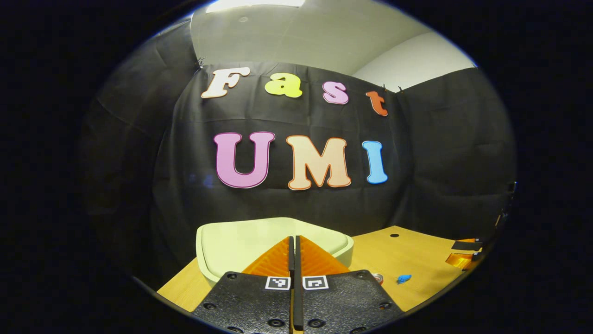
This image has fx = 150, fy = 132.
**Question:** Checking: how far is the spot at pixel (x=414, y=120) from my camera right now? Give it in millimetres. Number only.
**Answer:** 853

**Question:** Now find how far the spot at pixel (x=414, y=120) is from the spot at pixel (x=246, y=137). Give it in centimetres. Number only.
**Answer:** 124.8

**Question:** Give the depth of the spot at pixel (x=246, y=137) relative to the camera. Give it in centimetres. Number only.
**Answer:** 68.1

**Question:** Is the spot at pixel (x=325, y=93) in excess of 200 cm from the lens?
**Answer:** No

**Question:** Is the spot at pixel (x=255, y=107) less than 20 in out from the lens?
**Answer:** No

